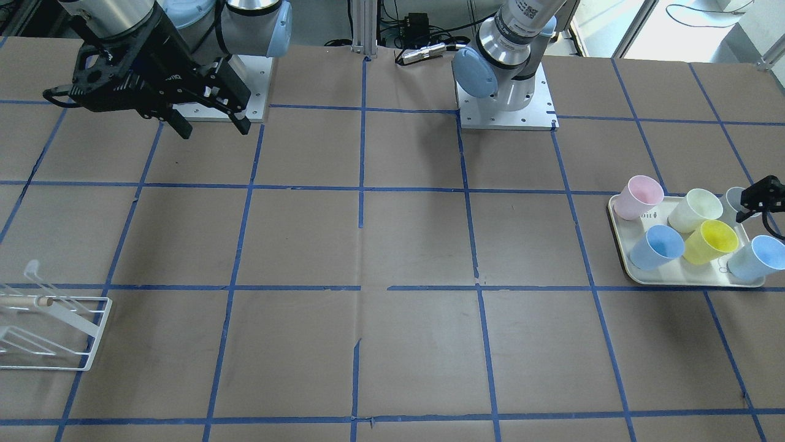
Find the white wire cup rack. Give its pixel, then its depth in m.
(42, 328), 0.781 m
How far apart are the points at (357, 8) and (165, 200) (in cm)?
65.5
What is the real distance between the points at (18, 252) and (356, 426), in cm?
75.8
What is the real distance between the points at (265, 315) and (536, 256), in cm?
56.5
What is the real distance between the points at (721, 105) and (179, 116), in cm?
132.6
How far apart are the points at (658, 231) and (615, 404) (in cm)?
35.8
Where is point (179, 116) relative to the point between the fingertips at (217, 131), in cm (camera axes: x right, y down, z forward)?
-4.6, -1.8, -0.9
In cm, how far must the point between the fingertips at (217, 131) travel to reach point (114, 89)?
17.7
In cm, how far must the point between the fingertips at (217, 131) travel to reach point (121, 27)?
17.9
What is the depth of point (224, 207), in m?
0.933
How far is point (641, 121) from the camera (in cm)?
111.6
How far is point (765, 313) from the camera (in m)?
0.864
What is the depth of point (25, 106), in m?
1.042
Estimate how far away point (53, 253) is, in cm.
86.2
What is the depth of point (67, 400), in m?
0.726
